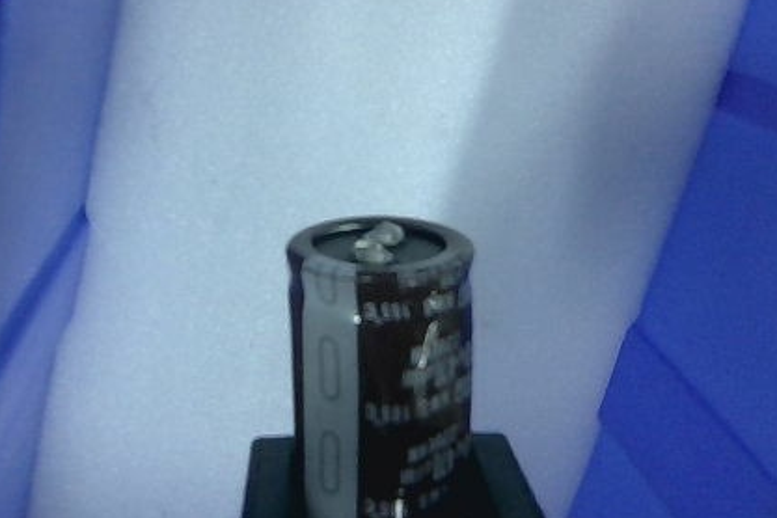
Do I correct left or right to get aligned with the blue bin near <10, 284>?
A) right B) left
B

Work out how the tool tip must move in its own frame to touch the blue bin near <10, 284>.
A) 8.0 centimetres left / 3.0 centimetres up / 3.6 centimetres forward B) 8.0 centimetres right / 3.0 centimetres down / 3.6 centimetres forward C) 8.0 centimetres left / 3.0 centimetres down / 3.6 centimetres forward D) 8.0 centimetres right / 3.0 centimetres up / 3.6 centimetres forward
A

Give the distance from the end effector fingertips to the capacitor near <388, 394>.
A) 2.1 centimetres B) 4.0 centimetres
B

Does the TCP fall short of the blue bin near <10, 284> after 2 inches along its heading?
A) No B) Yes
A

